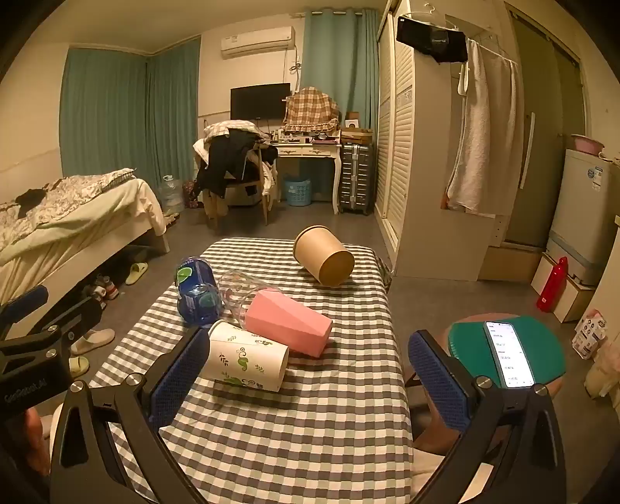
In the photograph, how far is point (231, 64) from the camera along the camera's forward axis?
6.985 ft

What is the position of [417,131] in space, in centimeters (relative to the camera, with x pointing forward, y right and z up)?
(98.1, 53.4, 64.5)

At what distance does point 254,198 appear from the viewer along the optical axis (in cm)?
248.7

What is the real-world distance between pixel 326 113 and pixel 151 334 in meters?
2.591

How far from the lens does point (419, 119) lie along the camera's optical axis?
949mm

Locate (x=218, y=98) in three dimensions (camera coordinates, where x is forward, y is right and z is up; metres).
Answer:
(2.369, -1.168, 2.068)

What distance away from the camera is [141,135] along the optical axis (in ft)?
8.276

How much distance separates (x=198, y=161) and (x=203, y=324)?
1.947m

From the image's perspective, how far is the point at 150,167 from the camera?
2.889 meters

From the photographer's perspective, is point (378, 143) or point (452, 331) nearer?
point (452, 331)

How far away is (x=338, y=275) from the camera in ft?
1.364

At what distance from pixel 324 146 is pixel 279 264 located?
199.9 centimetres

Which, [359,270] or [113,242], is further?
[113,242]

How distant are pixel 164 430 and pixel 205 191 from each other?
2081 mm

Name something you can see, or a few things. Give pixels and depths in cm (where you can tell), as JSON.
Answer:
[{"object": "pink faceted cup", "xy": [289, 322], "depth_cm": 27.0}, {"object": "checked tablecloth", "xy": [329, 407], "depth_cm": 21.9}, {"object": "wardrobe", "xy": [407, 155]}, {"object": "brown paper cup", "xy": [324, 258], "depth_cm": 38.9}, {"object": "lit phone", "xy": [510, 353]}, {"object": "blue printed cup", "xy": [198, 289], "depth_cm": 30.5}]

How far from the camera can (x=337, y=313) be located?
0.357 metres

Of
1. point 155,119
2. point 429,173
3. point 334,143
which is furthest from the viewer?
point 155,119

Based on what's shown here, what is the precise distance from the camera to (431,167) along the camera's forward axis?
1.055 metres
